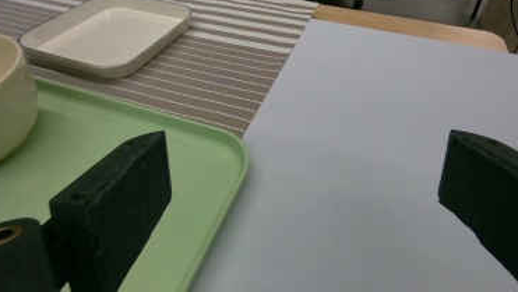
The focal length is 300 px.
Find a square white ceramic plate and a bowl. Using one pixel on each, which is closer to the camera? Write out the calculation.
Square white ceramic plate: pixel (104, 38), depth ≈ 36.0 cm
Bowl: pixel (9, 91), depth ≈ 20.0 cm
Comparison: 20.0 < 36.0
Closer: bowl
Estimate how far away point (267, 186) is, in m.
0.221
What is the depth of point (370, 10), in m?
1.751
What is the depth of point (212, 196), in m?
0.211
